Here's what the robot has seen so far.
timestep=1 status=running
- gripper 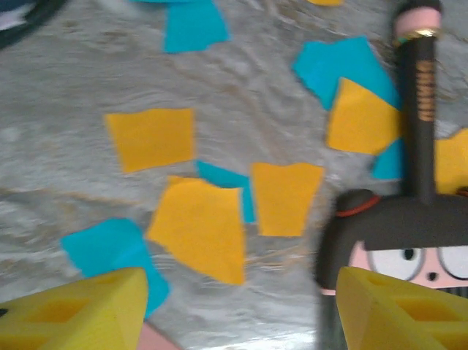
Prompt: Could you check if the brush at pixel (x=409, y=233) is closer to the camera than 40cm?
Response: Yes

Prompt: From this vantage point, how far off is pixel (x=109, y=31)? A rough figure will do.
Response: Approximately 20cm

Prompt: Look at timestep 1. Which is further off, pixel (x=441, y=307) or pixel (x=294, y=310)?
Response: Pixel (x=294, y=310)

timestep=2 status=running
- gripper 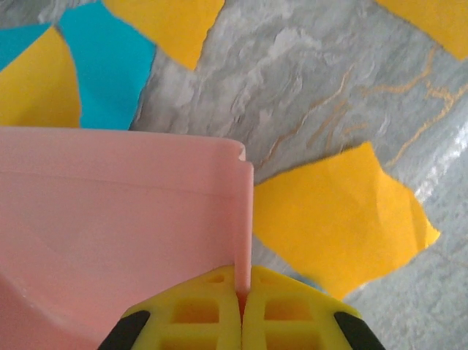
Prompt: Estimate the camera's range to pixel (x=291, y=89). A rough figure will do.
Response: Approximately 11cm

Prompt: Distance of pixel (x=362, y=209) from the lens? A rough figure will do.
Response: Approximately 12cm

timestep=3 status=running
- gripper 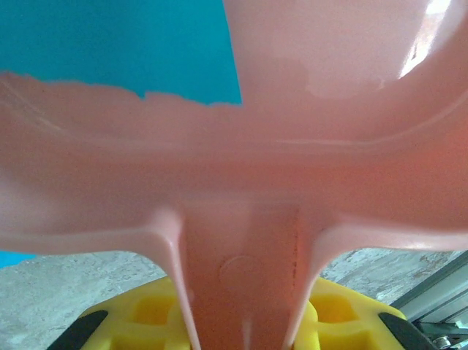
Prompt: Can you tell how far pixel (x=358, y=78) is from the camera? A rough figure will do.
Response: Approximately 8cm

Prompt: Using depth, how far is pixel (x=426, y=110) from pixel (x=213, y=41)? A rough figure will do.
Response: Approximately 6cm

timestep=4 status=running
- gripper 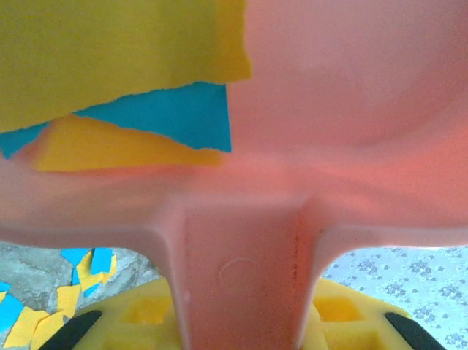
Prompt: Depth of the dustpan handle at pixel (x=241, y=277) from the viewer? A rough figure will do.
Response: Approximately 6cm

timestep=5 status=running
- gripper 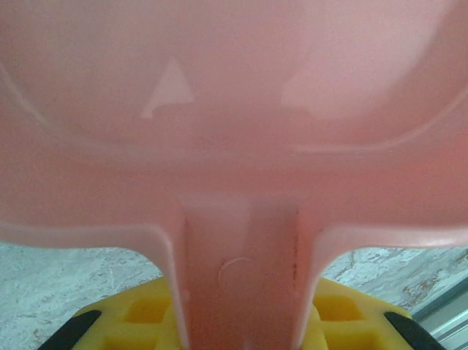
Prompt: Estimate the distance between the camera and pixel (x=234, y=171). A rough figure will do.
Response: Approximately 6cm

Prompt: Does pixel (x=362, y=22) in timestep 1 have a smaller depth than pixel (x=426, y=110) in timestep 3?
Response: No

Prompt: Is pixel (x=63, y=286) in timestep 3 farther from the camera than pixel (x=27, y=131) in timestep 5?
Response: Yes

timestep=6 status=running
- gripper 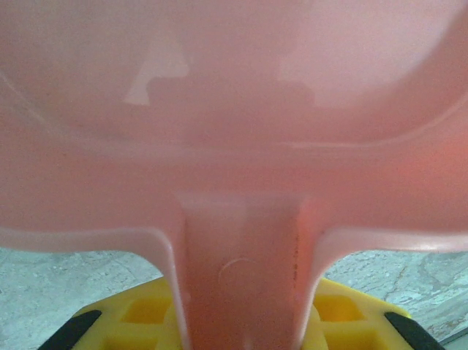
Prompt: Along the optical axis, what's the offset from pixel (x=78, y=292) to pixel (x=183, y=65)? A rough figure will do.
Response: Approximately -6cm

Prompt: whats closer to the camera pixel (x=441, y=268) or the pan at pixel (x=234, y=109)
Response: The pan at pixel (x=234, y=109)

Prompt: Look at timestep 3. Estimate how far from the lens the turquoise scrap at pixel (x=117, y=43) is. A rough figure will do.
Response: Approximately 7cm

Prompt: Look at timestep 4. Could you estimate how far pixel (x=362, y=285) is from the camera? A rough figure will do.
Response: Approximately 74cm

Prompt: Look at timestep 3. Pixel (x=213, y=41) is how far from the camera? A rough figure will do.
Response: Approximately 7cm

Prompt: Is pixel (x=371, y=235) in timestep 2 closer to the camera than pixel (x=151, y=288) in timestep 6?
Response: No

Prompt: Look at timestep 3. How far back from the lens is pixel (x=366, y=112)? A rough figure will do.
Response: Approximately 8cm

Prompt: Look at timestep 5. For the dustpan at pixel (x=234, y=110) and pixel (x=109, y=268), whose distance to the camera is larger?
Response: Pixel (x=109, y=268)

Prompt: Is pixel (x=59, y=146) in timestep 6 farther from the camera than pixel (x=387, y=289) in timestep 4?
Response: No

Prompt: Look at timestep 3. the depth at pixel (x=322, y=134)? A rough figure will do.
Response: Approximately 8cm

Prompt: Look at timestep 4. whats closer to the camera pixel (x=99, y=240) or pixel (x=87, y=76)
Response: Pixel (x=99, y=240)

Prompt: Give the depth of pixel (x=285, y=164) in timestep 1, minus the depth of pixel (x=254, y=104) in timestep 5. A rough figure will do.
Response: 13cm

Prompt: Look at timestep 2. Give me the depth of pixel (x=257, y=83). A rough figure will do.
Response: Approximately 11cm

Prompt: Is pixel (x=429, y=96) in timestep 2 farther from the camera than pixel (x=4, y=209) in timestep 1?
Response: No

